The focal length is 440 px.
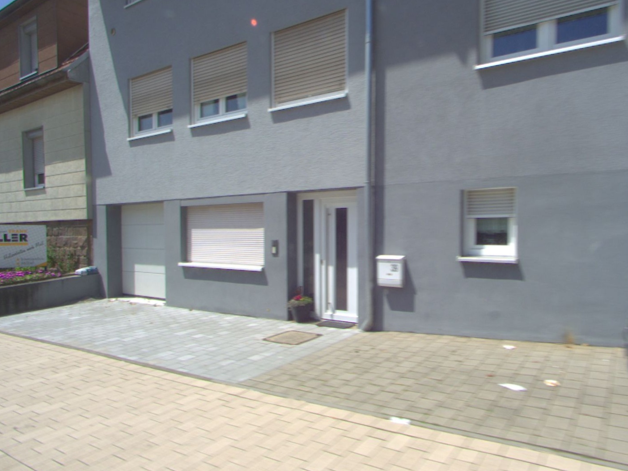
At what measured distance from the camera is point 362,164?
254 inches

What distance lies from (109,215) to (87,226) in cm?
77

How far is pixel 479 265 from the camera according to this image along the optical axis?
5.39 metres

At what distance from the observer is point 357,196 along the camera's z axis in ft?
22.6

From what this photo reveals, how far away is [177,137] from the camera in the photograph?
9118mm

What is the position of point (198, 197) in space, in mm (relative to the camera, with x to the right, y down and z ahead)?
(-2203, -697, 8786)

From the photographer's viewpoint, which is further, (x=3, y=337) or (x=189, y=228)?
(x=189, y=228)

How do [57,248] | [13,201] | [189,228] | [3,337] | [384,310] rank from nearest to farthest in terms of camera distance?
[384,310], [3,337], [189,228], [57,248], [13,201]

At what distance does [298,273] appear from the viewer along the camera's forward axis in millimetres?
7552

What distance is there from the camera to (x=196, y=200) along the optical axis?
8.81 meters

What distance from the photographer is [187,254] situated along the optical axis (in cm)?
917

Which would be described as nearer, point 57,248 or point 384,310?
point 384,310

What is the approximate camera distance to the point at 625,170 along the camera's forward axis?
4.43 meters

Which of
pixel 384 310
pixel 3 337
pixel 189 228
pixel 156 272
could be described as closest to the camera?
pixel 384 310

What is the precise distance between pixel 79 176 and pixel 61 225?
163 centimetres

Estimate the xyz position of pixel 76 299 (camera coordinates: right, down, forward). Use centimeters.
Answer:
(-529, 139, 1039)

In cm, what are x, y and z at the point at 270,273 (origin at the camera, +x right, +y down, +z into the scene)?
(-72, 63, 761)

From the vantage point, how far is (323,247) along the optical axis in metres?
7.28

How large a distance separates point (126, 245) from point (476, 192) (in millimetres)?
8508

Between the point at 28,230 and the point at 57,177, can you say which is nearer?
the point at 28,230

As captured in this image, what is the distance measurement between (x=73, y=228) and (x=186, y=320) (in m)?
5.55

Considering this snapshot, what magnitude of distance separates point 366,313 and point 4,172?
12654 millimetres

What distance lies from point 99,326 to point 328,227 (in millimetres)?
4128
